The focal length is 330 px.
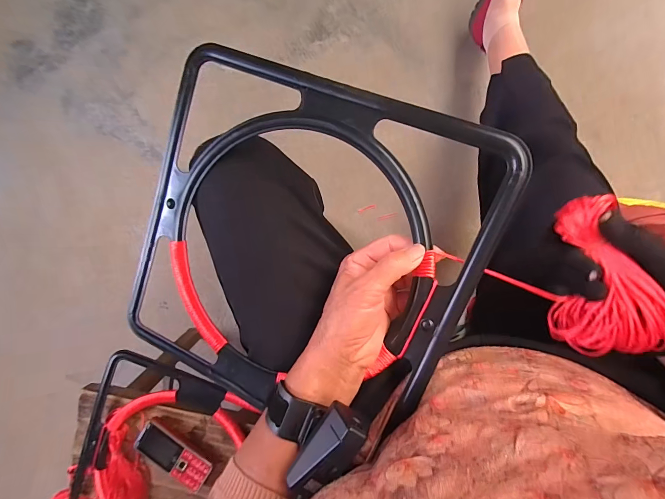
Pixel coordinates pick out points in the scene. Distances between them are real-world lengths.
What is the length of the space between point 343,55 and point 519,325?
73.3 centimetres

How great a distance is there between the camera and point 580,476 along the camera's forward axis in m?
0.18

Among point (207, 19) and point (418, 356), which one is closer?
point (418, 356)

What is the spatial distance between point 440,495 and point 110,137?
3.593 feet

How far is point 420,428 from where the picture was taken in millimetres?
241

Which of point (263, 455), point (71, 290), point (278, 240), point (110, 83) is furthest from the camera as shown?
point (71, 290)

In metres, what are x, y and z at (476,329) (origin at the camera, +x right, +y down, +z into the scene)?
(0.184, 0.102, 0.424)

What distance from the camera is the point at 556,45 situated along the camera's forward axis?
73.9 cm

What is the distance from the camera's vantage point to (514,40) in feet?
2.00

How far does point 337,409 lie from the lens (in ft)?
0.83

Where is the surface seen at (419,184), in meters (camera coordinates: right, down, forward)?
(0.203, -0.151, 0.779)

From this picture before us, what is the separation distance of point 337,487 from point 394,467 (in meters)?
0.04

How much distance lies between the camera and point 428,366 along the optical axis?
0.29m

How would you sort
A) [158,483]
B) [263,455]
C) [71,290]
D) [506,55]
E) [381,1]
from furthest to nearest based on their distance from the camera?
1. [71,290]
2. [381,1]
3. [506,55]
4. [158,483]
5. [263,455]

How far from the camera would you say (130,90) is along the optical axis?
3.045 feet

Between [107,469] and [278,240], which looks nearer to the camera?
[278,240]

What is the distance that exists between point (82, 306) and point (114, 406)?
2.034ft

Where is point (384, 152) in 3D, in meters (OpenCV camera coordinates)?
(0.045, -0.084, 0.287)

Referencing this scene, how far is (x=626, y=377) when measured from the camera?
1.015 feet

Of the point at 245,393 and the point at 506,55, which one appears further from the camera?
the point at 506,55

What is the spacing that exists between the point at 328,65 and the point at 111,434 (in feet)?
2.92

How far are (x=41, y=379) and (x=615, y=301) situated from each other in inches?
79.79

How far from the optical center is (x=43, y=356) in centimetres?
148.7
